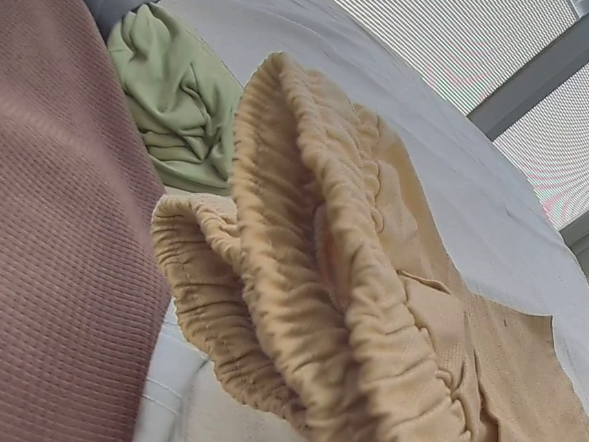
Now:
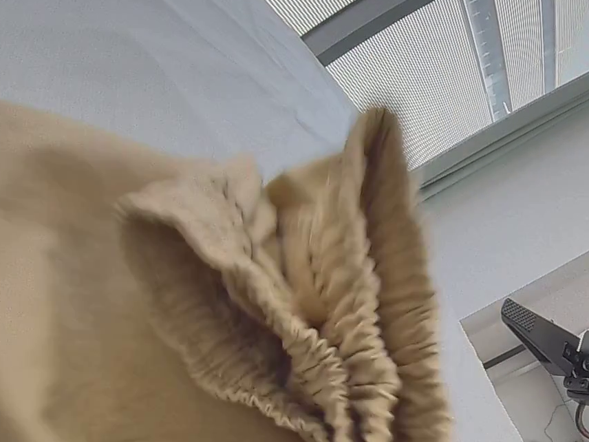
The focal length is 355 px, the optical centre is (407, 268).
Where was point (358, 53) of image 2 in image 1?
[519, 126]
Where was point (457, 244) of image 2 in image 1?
out of view
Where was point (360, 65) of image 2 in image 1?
[522, 136]
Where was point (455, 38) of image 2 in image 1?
out of view
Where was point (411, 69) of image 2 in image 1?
[565, 132]
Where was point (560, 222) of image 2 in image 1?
out of view
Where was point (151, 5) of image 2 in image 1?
[423, 156]
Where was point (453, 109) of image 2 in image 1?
out of view
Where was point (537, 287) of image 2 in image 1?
out of view
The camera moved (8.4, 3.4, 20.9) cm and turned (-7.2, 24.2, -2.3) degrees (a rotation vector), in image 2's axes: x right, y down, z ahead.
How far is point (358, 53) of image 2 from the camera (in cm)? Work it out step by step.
In image 1: (519, 126)
Lens distortion: too large to triangulate
Estimated depth ≈ 126.2 cm
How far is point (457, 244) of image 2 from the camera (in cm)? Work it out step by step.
In image 1: out of view, so can't triangulate
Estimated depth ≈ 201.4 cm
